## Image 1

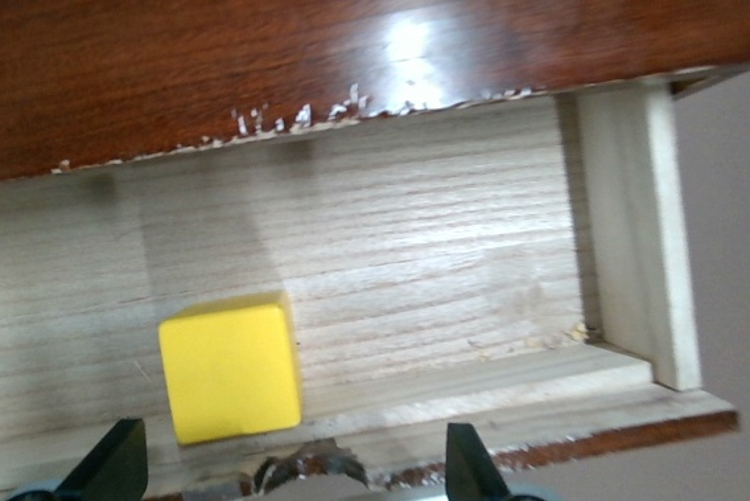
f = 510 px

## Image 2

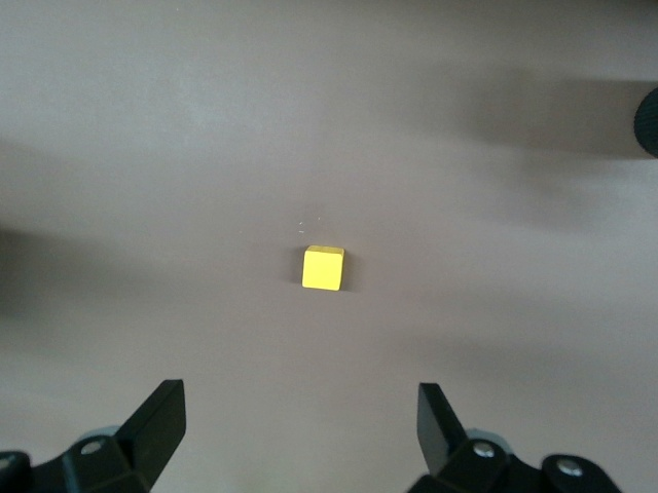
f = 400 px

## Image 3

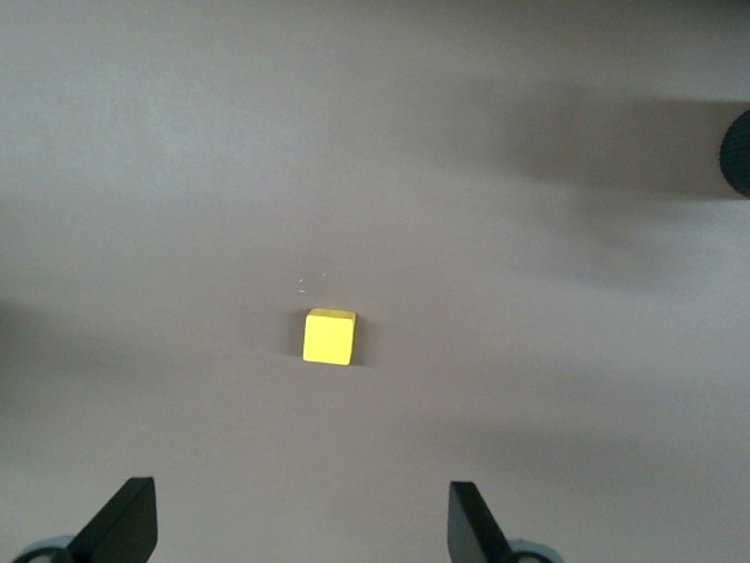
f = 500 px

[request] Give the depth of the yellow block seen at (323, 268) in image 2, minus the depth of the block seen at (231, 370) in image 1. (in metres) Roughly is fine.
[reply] 0.33
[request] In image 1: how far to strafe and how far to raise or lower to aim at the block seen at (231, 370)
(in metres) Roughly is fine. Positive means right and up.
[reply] (-0.03, 0.01)
